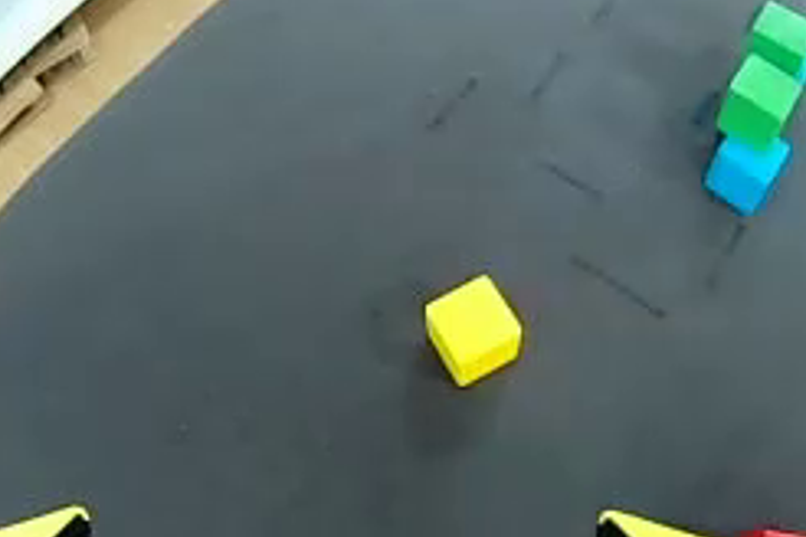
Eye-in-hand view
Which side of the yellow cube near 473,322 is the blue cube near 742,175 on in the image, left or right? Right
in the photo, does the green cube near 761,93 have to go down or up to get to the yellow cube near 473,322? Down
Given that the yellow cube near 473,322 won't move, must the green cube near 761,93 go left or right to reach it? Left
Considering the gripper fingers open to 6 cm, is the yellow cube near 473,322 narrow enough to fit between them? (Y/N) Y
